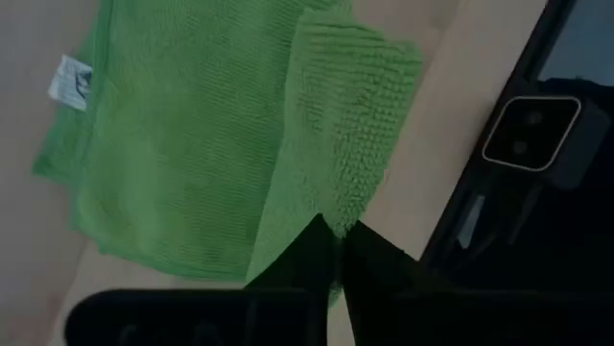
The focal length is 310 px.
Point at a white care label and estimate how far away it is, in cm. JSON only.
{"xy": [69, 89], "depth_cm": 14.8}
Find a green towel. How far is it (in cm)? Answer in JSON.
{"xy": [186, 187], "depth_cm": 17.1}
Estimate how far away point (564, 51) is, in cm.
21.3
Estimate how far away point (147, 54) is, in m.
0.152
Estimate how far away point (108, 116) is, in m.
0.153
